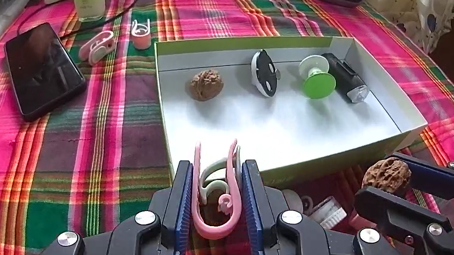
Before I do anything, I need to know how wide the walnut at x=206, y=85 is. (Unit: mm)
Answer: Maybe 29 millimetres.
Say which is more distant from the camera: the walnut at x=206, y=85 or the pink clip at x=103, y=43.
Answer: The more distant is the pink clip.
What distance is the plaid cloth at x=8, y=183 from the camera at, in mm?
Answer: That's 150 millimetres.
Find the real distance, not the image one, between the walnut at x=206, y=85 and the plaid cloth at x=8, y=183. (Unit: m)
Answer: It's about 0.189 metres.
